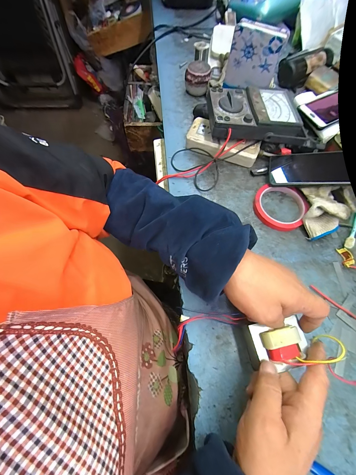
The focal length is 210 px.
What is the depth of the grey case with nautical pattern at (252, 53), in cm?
41.8
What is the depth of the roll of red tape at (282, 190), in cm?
38.3
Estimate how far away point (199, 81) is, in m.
0.475
